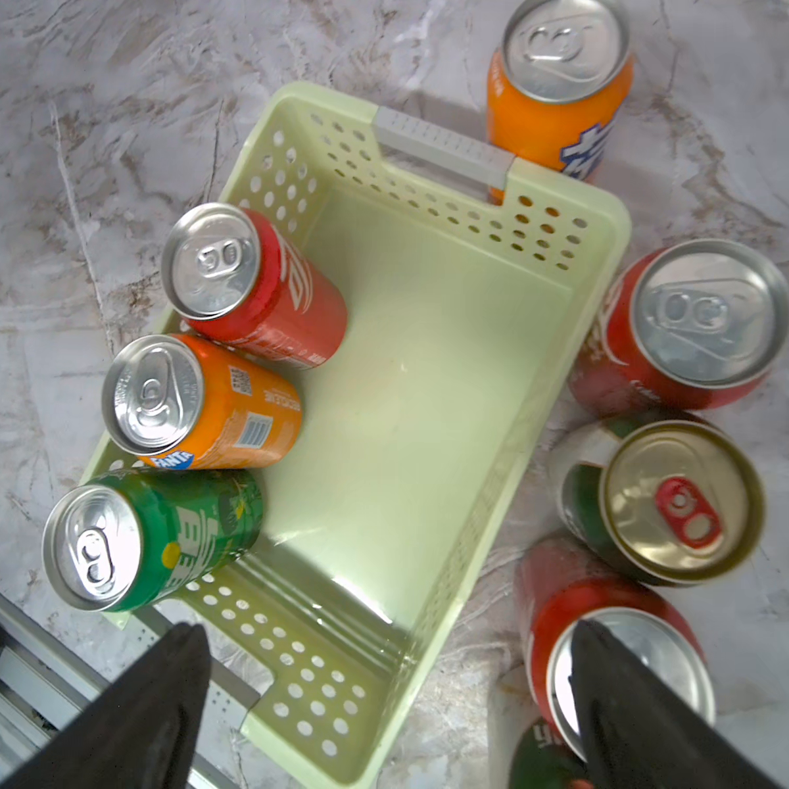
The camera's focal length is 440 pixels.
To center on the red can at pixel (251,294), the arm must translate left.
For the TCP to aim directly at the pale green basket at pixel (471,283), the required in-plane correction is 5 cm right and 2 cm up.
The end-effector-frame vertical offset from the gripper line to the red can at pixel (251,294) comes out to 3 cm up.
Compared with the jaws, the orange can at pixel (194,406) is off to the left.
The side offset from the fingertips to the green can at pixel (142,530) works out to 11 cm left.
